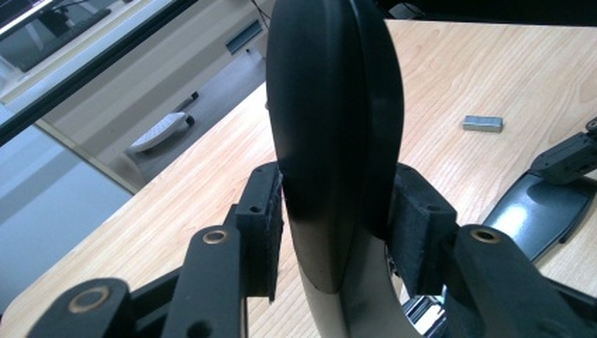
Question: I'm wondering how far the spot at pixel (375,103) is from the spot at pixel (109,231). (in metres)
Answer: 0.56 meters

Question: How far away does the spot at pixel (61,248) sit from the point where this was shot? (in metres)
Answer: 1.32 meters

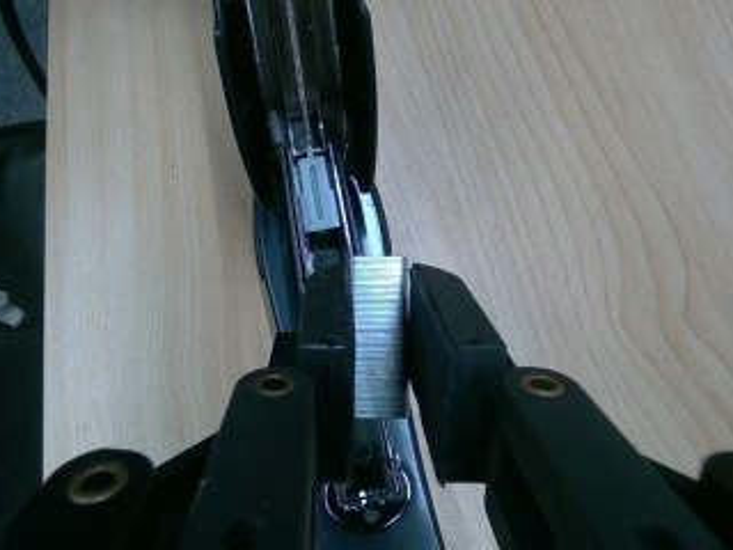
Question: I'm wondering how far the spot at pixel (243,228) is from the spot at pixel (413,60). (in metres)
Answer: 0.12 meters

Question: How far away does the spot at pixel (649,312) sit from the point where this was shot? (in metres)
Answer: 0.20 meters

